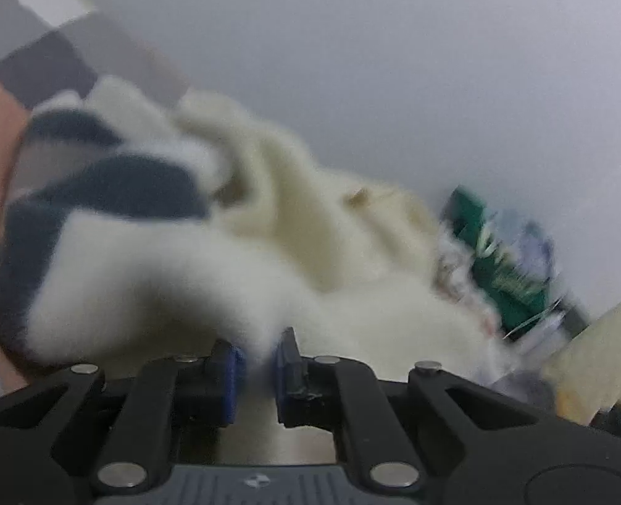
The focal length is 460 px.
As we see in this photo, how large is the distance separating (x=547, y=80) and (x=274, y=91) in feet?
2.706

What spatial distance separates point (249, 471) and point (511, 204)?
5.096 feet

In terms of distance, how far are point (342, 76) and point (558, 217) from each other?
0.955 meters

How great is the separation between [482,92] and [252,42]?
65.6 cm

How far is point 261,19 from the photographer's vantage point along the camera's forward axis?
1017 mm

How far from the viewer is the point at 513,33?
112.0cm

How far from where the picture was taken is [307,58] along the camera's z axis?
1.091m

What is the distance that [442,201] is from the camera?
1.406 m

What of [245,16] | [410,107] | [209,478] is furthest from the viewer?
[410,107]

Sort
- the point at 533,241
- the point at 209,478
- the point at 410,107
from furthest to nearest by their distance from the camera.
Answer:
the point at 533,241 → the point at 410,107 → the point at 209,478

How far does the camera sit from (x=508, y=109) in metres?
1.255

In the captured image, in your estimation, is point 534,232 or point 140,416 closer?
point 140,416

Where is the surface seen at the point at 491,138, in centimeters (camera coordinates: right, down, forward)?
(55.2, -33.2, 130.5)

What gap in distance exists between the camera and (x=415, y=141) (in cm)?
127.2

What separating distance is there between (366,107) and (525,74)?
502 mm

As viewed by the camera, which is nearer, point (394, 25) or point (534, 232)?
point (394, 25)

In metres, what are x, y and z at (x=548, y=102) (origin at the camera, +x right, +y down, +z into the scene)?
(0.746, -0.446, 1.255)

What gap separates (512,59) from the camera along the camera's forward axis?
1.165 meters

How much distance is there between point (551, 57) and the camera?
1.172 meters

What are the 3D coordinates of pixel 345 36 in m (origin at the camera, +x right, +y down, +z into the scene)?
(0.098, -0.532, 1.074)

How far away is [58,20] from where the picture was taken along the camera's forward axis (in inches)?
17.93

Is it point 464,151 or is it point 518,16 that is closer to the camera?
point 518,16

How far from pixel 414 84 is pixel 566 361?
0.884 meters
